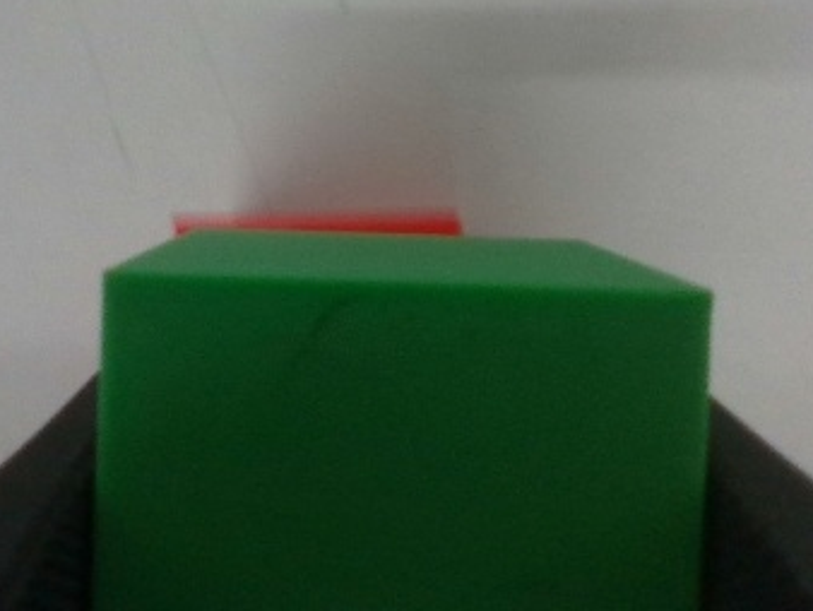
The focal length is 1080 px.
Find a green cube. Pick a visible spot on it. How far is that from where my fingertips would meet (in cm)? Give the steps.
Where the fingertips would meet: pixel (371, 477), depth ≈ 11.9 cm
Green cube: pixel (407, 407), depth ≈ 9.3 cm
Ahead = object depth - fingertip depth = 9.3 - 11.9 = -2.6 cm
Right of the fingertips ≈ 0.2 cm
Down from the fingertips ≈ -1.3 cm
Distance = √(ahead² + right² + down²) = √((-2.6)² + 0.2² + (-1.3)²) = 2.9 cm
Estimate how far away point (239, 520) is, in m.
0.093
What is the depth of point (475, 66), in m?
0.235
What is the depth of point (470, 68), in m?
0.235
